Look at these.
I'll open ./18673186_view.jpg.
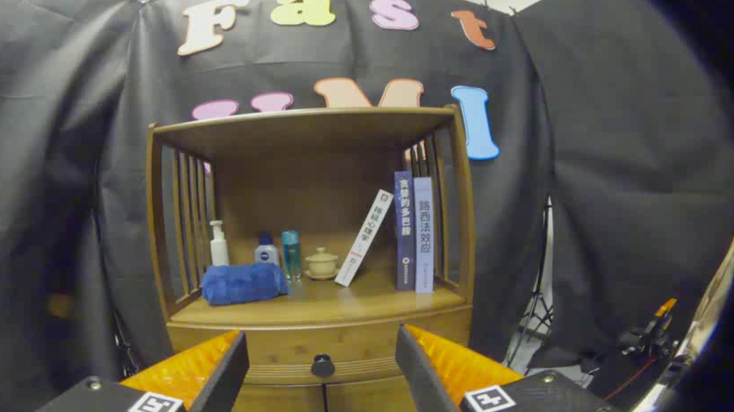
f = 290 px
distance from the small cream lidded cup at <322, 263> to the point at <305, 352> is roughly 0.281 m
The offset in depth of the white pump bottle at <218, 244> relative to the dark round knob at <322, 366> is 0.241 m.
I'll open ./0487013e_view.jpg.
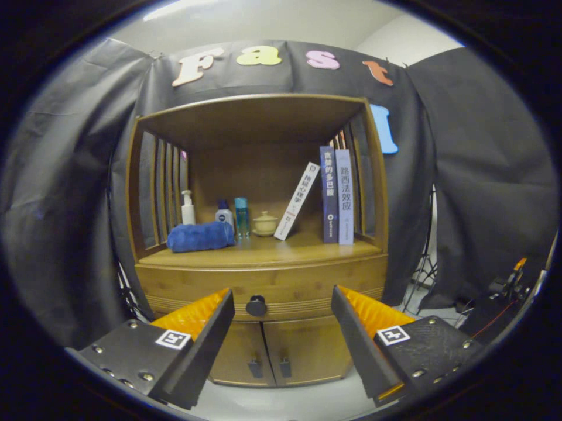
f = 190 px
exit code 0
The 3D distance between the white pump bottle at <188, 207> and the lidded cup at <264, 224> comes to 0.254 m.
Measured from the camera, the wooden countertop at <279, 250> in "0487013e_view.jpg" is 0.419 m away.
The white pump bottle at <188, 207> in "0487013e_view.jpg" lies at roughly 0.560 m from the camera.
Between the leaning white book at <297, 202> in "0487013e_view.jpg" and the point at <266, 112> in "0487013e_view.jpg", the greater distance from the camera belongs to the leaning white book at <297, 202> in "0487013e_view.jpg".
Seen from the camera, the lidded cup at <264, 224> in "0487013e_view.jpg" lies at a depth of 0.569 m.
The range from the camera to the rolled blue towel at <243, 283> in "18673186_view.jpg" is 0.496 m.
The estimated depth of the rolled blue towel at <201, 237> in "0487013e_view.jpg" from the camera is 0.421 m.
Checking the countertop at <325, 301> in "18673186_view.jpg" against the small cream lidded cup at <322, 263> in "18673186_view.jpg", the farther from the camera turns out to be the small cream lidded cup.
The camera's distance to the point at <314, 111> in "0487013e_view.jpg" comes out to 0.401 m.
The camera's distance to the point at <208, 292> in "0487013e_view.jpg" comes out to 0.319 m.
